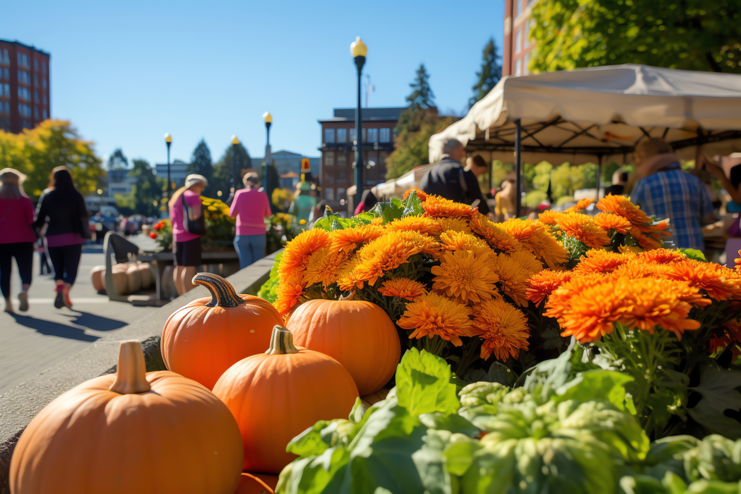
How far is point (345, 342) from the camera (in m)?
1.276
